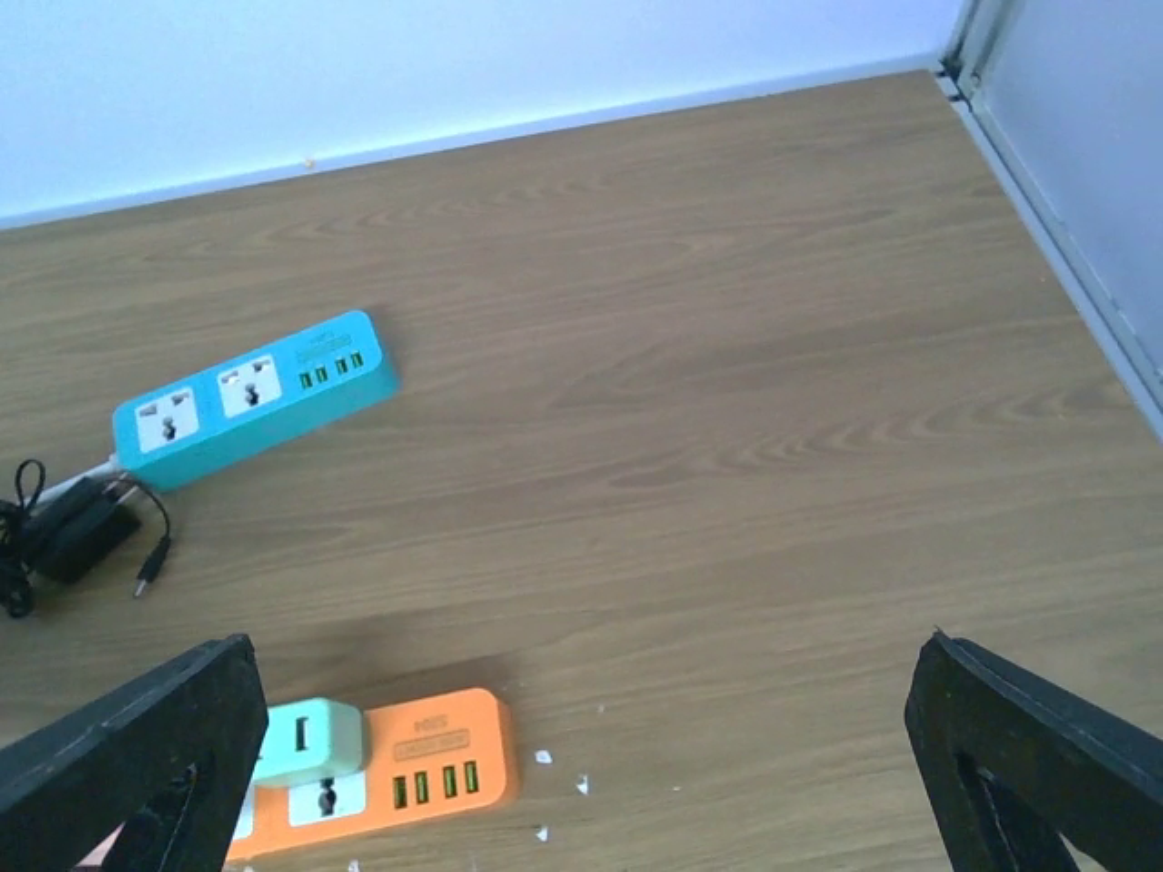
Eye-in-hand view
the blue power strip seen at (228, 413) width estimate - 6cm
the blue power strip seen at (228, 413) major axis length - 16cm
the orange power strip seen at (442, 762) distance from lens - 31cm
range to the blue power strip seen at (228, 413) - 40cm
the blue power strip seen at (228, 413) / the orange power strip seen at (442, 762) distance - 23cm
